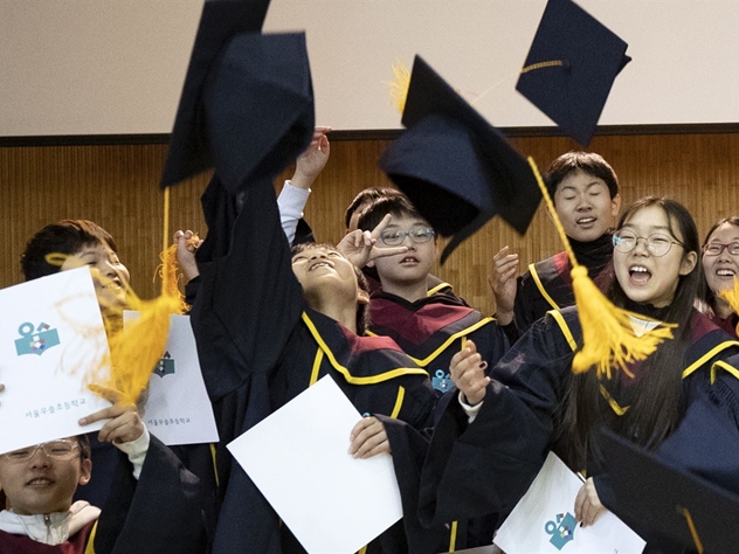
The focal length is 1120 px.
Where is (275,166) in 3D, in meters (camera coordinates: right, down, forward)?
(-0.20, -0.23, 2.36)

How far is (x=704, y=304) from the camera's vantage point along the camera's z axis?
3.09m

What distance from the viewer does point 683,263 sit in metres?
2.90

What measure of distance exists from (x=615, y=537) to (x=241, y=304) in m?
1.05

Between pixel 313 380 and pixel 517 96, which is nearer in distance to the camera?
pixel 313 380

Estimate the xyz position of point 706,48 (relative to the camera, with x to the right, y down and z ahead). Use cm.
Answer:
(147, -100, 489)

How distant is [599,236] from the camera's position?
12.2 ft

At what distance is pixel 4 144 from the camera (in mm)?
5104

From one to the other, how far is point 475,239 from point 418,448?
112 inches

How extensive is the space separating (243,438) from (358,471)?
29 centimetres

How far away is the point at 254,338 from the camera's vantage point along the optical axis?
2733 mm

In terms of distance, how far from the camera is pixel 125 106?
4.95 metres

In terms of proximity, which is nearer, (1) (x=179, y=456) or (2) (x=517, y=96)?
(1) (x=179, y=456)

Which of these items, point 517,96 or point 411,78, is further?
point 517,96

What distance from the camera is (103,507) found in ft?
9.09

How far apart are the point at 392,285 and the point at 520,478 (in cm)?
105

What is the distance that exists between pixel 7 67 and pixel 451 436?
10.1 feet

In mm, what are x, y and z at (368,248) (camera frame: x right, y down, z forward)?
(-2, -87, 3420)

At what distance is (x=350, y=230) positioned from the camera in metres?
4.01

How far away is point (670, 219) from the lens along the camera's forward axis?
9.57 feet

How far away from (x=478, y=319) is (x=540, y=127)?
168 cm
